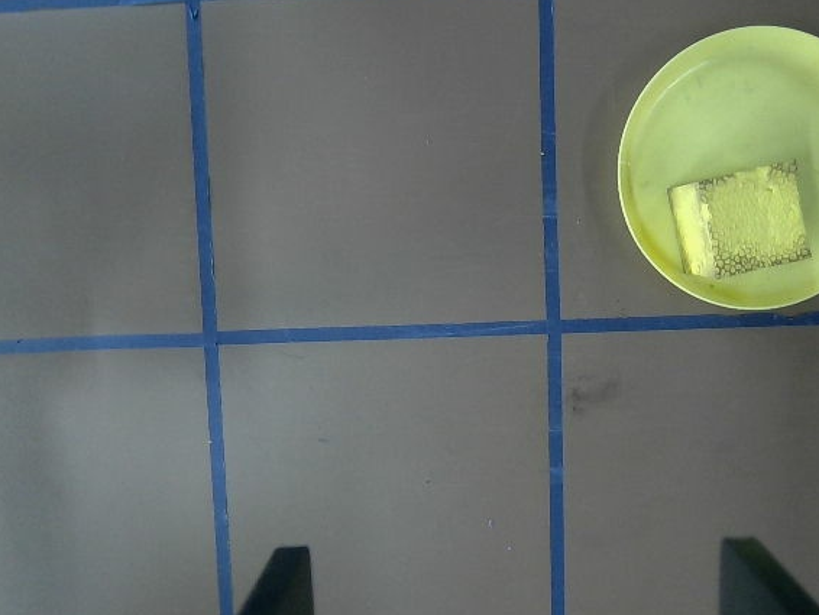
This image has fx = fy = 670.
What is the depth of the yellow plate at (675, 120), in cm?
43.7
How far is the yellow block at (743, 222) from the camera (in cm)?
41.1
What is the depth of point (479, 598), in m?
0.486
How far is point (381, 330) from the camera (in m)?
0.470
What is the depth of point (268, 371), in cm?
47.4
